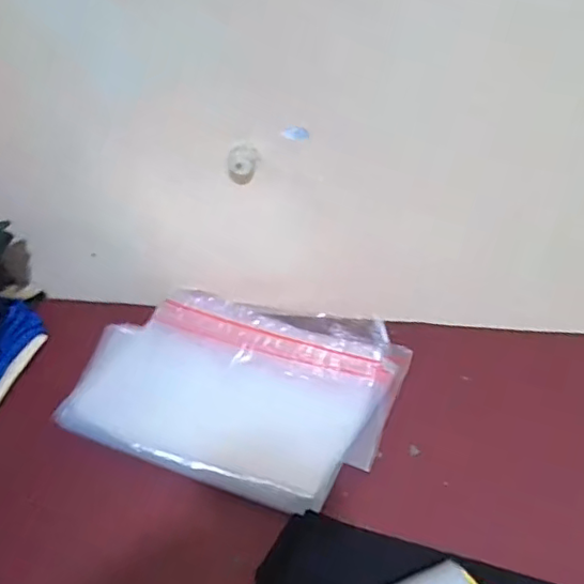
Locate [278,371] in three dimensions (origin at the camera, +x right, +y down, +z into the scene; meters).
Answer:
(-0.016, 0.093, 0.723)

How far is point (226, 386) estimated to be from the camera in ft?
2.325

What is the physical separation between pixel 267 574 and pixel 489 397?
1.055 ft

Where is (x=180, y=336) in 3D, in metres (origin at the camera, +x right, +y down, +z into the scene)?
(-0.138, 0.055, 0.765)

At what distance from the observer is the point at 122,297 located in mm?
874

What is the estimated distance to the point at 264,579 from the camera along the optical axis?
54.8cm

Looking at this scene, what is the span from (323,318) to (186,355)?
0.181 meters

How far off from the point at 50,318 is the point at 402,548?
54.7 centimetres

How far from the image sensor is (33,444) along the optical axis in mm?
659

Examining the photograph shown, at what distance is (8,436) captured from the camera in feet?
2.189

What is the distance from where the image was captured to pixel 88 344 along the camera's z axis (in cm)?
81.4

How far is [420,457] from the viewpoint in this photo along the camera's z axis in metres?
0.639

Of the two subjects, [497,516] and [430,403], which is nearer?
[497,516]

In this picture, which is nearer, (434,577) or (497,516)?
(434,577)

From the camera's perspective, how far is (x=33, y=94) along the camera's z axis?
2.227 ft

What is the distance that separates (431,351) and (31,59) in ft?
1.827

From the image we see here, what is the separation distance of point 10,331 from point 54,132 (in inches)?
9.79

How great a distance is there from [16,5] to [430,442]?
1.991 ft

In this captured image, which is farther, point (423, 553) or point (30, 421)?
point (30, 421)

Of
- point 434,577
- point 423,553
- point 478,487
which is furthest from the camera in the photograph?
point 478,487

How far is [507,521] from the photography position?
589 millimetres

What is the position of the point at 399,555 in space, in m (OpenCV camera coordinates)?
(0.097, 0.238, 0.558)

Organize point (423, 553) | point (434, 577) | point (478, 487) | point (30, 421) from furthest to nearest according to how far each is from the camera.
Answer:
point (30, 421), point (478, 487), point (423, 553), point (434, 577)
